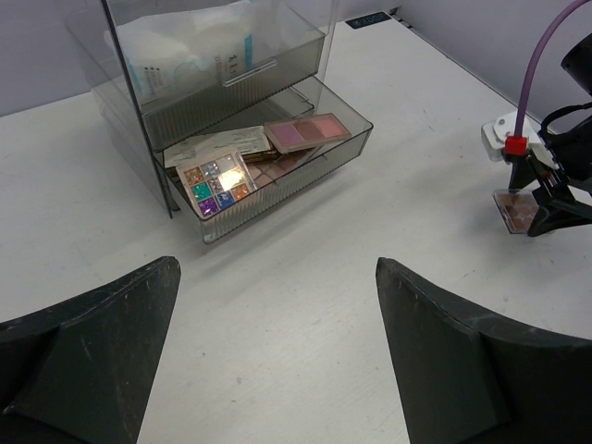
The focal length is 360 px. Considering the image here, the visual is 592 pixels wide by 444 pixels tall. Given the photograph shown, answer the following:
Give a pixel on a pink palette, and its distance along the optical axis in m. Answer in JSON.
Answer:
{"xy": [306, 130], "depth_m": 0.444}

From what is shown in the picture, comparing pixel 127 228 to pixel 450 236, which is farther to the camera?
pixel 450 236

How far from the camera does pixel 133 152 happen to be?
0.423 metres

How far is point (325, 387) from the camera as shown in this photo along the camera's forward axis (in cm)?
36.7

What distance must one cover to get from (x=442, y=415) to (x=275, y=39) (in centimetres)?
38.5

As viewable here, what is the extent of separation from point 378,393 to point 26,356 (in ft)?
1.195

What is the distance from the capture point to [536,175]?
404 millimetres

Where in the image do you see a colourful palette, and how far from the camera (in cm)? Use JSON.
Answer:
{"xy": [217, 182], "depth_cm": 39.7}

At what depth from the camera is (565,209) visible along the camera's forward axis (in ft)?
1.322

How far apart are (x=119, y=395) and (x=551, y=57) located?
0.804 meters

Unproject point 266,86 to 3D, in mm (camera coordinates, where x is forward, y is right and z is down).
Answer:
(419, -26, -161)

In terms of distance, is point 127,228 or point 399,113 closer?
point 127,228

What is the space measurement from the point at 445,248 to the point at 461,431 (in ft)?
1.394

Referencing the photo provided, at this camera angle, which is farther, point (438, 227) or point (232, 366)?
point (438, 227)

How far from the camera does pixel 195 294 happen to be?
0.407 meters

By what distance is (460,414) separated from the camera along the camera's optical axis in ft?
0.253

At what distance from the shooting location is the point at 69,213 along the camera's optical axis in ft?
1.468

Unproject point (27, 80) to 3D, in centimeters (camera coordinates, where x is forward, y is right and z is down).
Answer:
(50.4, -36.8, -20.3)

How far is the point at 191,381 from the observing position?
0.358 metres
